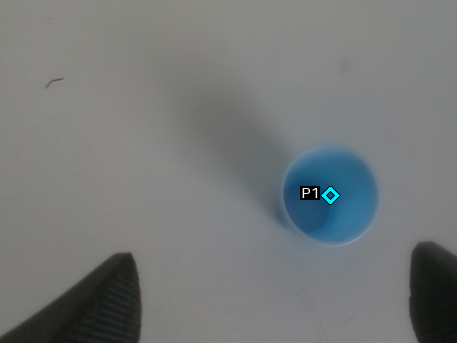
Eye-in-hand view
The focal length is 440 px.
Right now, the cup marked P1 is 25.8 cm from the gripper tips.
